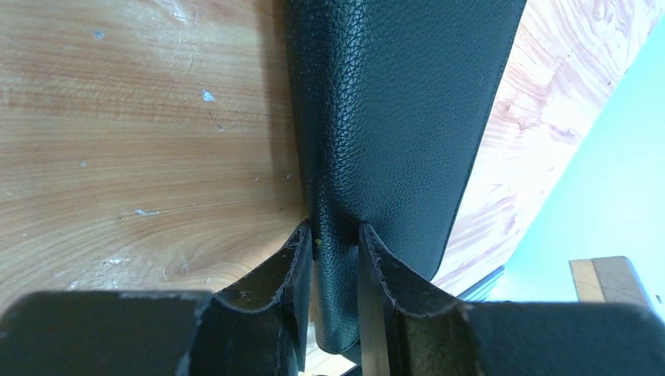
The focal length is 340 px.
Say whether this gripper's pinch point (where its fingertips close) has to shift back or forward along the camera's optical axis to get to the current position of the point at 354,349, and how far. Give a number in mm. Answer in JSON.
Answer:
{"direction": "forward", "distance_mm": 66}

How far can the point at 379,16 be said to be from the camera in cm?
10.4

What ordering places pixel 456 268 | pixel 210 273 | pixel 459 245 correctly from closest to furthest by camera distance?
pixel 210 273 < pixel 459 245 < pixel 456 268

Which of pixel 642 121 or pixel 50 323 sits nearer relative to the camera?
pixel 50 323

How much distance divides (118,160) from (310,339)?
178 mm

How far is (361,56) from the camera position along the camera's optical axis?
107 mm

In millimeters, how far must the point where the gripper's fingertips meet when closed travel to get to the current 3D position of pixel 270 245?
29

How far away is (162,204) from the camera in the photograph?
0.343 ft

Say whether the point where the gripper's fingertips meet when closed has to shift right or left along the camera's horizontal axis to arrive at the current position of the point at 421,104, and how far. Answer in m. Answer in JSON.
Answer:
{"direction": "right", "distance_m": 0.035}

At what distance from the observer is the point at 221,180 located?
115 mm

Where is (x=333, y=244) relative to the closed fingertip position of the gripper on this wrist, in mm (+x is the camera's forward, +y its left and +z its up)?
(-4, 1, -5)

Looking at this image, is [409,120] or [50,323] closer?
[50,323]

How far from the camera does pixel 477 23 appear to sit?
137 millimetres

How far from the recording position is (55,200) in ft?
0.28

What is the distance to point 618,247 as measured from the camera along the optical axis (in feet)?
1.84

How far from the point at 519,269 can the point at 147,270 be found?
710 mm

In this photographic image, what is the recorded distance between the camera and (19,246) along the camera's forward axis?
8.4 centimetres

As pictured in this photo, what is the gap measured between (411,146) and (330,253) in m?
0.06

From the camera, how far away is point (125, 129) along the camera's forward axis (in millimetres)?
87

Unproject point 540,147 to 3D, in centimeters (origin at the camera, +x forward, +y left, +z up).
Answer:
(39.1, -23.5, 5.1)

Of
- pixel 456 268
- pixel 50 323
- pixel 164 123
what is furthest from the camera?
pixel 456 268

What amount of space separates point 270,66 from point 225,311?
0.279 feet

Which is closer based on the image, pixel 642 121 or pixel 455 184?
pixel 455 184

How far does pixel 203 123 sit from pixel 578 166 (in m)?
0.67

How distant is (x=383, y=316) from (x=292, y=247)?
0.147ft

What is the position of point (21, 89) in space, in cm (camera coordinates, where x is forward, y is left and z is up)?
(7.0, 6.6, 2.1)

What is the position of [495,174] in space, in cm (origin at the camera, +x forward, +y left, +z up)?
(32.2, -14.9, 1.6)
